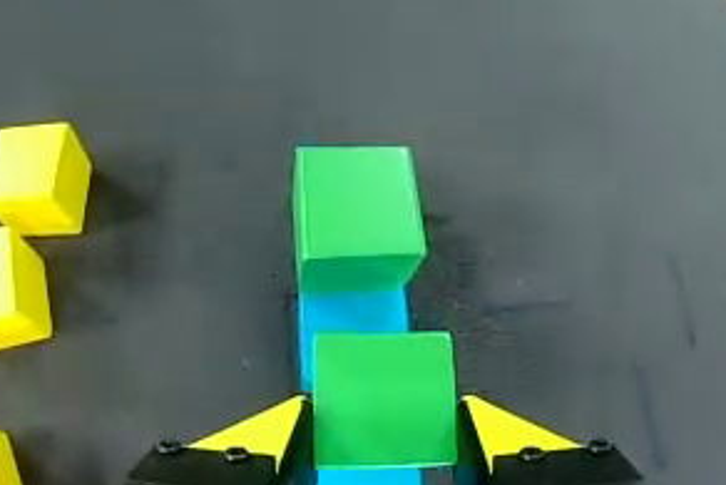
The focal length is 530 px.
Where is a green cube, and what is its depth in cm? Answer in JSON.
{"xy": [384, 406], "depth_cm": 10.1}
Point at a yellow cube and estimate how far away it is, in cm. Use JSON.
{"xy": [36, 175], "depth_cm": 14.1}
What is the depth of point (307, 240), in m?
0.12
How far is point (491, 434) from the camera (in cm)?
9.3
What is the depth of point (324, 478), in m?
0.12
